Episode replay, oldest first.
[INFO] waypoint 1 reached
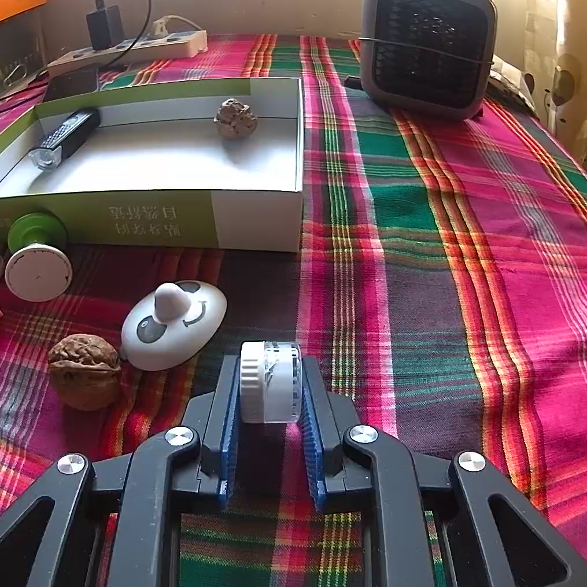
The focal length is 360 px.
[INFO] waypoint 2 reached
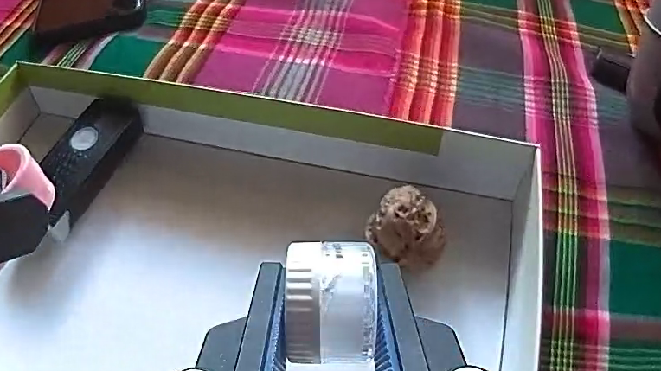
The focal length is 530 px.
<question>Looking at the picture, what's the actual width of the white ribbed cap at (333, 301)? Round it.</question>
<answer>2 cm.</answer>
